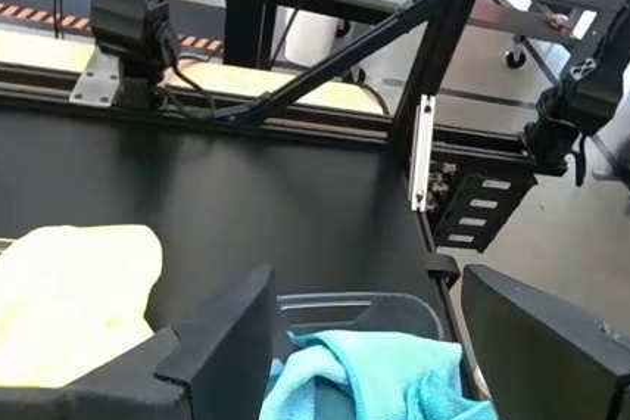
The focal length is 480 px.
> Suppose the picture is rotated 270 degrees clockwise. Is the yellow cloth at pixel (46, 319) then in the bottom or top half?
Bottom.
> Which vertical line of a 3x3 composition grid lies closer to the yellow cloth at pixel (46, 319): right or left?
Left.
